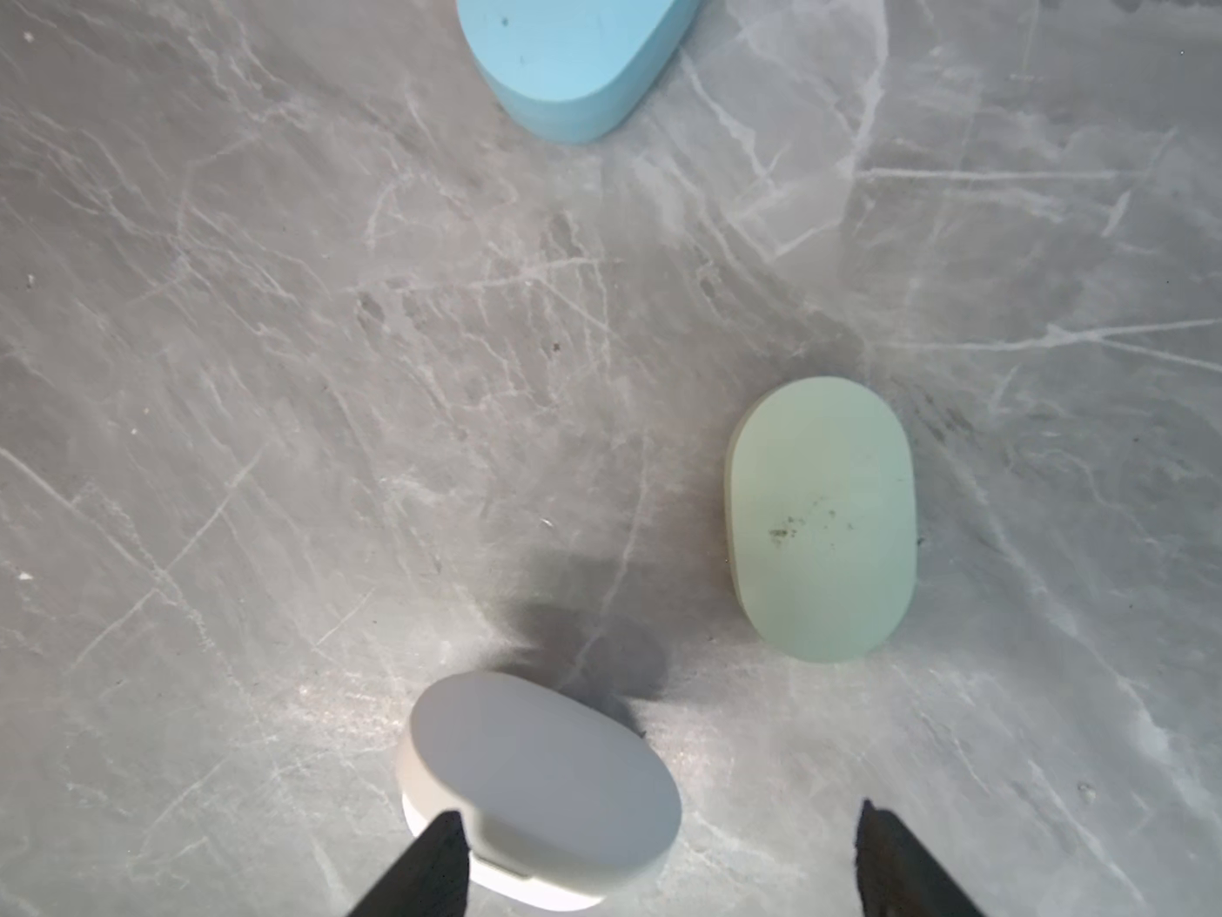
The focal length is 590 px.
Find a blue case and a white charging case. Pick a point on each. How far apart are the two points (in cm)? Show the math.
Blue case: pixel (570, 59), depth ≈ 11.8 cm
White charging case: pixel (558, 785), depth ≈ 11.7 cm
Difference in the image plane ≈ 13.6 cm
Depth difference = 11.8 - 11.7 = 0.1 cm
Total distance = √(difference in the image plane² + depth difference²) = √(13.6² + 0.1²) = 13.6 cm
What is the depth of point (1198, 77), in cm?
14.3
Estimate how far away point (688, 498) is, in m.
0.15
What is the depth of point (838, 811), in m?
0.16
